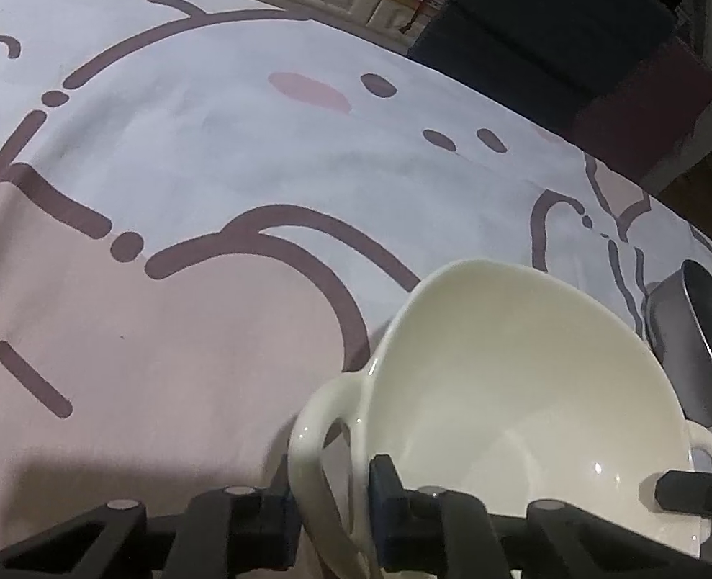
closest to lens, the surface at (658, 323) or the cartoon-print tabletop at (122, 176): The cartoon-print tabletop at (122, 176)
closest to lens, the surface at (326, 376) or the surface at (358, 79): The surface at (326, 376)
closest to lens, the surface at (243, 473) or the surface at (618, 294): The surface at (243, 473)
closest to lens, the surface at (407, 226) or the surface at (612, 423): The surface at (612, 423)
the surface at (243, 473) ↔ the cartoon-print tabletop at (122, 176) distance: 133 millimeters
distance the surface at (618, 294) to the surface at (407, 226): 171 millimeters
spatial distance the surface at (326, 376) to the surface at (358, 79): 206 millimeters
